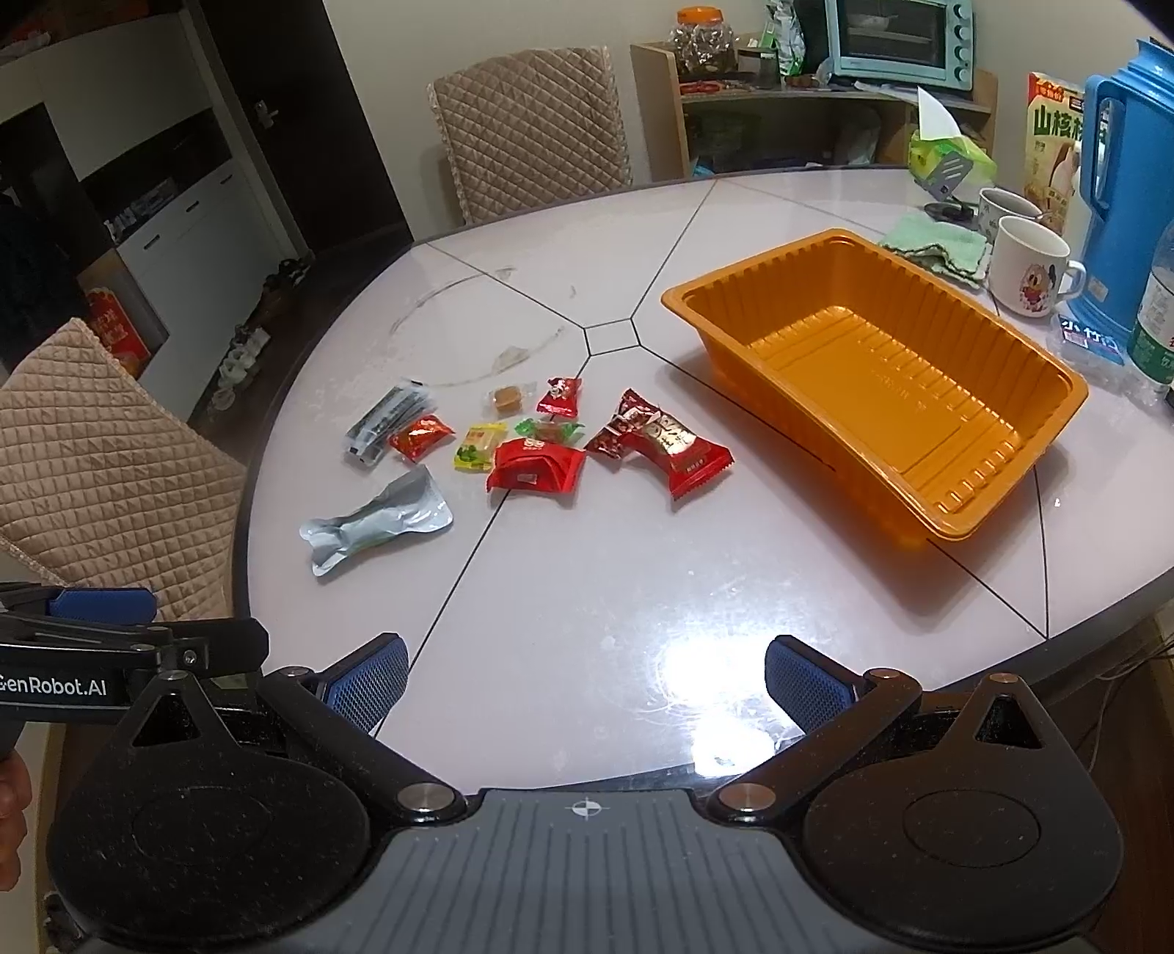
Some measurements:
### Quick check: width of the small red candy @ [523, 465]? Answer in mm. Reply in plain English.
The estimated width of the small red candy @ [523, 465] is 35 millimetres.

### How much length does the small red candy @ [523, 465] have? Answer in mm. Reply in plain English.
From one end to the other, the small red candy @ [523, 465] is roughly 61 millimetres.

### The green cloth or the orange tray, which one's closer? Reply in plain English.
Looking at the orange tray and the green cloth, what sits nearer the lens is the orange tray.

